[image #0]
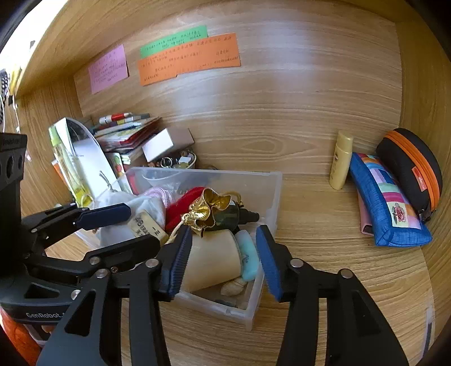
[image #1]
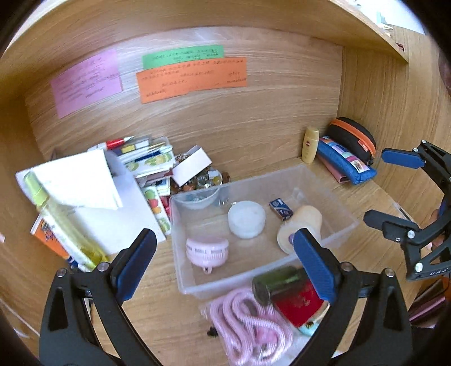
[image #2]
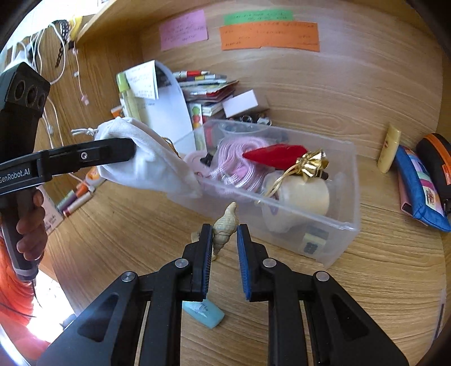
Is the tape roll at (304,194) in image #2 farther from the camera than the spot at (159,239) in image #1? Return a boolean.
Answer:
false
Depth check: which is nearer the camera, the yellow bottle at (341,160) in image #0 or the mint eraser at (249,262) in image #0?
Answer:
the mint eraser
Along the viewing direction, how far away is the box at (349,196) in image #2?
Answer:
15.1 cm
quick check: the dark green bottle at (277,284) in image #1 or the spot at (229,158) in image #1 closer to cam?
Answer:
the dark green bottle at (277,284) in image #1
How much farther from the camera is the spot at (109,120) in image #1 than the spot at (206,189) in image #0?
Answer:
10.4 cm
